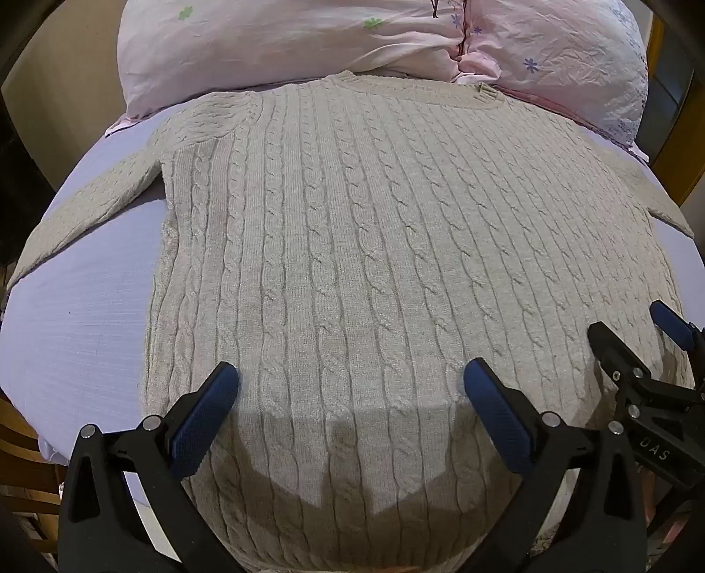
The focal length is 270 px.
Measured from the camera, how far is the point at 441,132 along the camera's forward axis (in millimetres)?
198

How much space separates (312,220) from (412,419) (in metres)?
0.117

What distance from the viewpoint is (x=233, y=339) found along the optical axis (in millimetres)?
120

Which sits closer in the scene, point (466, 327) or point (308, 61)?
point (466, 327)

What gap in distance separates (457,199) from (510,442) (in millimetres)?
145

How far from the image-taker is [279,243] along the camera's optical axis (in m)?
0.144

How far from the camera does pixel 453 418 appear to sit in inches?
4.09

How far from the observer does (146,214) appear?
16.8cm

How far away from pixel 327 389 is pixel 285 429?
0.086ft

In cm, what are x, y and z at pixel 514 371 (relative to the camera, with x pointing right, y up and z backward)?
(8.1, -4.2, -11.1)

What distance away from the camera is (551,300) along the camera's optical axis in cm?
12.8

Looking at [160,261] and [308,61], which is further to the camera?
[308,61]

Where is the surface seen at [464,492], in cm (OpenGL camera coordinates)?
(5.1, -9.2, -8.7)

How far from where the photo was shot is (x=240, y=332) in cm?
12.2

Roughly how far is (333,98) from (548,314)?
26.2cm

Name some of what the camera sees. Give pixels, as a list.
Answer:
- beige cable-knit sweater (352, 246)
- lilac bed sheet (88, 308)

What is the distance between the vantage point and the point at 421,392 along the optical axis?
0.110 m

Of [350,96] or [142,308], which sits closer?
[142,308]
